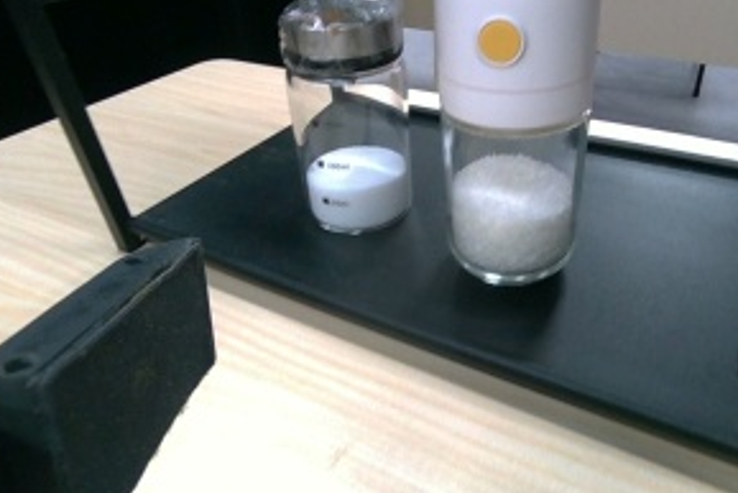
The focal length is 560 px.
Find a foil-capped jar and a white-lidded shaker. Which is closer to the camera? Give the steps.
Foil-capped jar: at (346, 106), depth ≈ 25.1 cm
White-lidded shaker: at (517, 106), depth ≈ 19.5 cm
Comparison: 19.5 < 25.1
Answer: white-lidded shaker
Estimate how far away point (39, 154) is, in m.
0.407
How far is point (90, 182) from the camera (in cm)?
27.8
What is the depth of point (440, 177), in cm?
33.7
